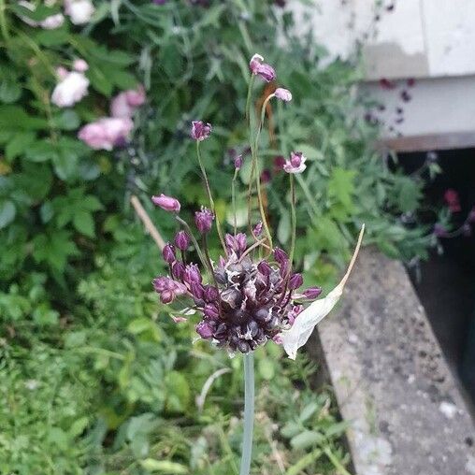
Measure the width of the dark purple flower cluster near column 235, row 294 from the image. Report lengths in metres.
0.041 metres.
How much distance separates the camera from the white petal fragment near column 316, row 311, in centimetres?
26.1 centimetres.
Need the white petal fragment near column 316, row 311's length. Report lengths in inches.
1.6 inches.
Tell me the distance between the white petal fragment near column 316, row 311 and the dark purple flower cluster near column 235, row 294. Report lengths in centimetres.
2.3 centimetres.
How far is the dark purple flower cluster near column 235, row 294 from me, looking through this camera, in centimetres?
25.7 centimetres.
